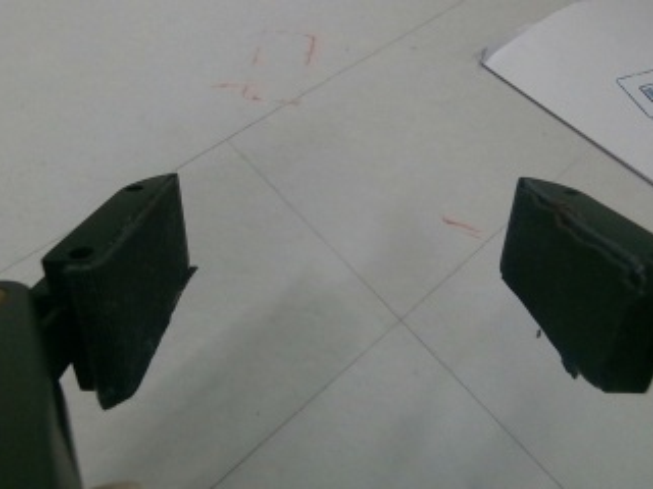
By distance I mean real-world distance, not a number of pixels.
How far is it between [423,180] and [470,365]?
0.068 m

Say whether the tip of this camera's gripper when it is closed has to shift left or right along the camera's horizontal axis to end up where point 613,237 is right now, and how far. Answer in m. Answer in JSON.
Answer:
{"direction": "right", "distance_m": 0.048}

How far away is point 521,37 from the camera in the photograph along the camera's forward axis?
20.3 centimetres

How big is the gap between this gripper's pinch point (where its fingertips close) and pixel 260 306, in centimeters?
4.5

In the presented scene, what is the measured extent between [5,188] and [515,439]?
184 mm

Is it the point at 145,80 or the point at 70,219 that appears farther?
the point at 145,80

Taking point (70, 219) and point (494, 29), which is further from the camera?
point (494, 29)

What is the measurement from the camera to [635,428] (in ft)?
0.421

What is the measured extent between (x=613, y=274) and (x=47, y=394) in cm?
8.6

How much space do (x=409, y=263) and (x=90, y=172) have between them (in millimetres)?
118

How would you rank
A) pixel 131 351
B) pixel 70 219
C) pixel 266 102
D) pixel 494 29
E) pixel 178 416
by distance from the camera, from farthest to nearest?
pixel 494 29 > pixel 266 102 > pixel 70 219 > pixel 178 416 > pixel 131 351

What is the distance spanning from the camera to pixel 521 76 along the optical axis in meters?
0.192

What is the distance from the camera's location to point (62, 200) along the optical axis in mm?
151

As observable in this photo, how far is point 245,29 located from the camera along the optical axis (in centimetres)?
19.7

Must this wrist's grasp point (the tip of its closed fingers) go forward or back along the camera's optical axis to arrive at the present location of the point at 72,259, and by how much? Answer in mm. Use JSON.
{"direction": "back", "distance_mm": 39}

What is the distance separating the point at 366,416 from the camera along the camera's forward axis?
4.93 inches

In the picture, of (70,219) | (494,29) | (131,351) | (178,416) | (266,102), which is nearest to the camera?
(131,351)

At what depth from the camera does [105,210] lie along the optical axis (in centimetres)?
8.5

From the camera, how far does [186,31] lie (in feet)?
0.639

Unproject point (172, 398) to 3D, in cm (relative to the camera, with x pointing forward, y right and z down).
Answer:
(12.4, -4.4, 4.4)

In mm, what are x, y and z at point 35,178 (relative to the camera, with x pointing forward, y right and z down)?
(155, -104, -24)

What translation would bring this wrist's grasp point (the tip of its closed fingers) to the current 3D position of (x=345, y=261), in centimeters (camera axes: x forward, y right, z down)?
(4.0, 0.4, 1.0)

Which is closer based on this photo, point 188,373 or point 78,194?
point 188,373

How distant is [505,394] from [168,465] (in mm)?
97

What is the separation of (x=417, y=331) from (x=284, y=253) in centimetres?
4.9

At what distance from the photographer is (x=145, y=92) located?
0.177m

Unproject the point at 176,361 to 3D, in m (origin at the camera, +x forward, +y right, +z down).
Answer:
(0.129, -0.044, 0.034)
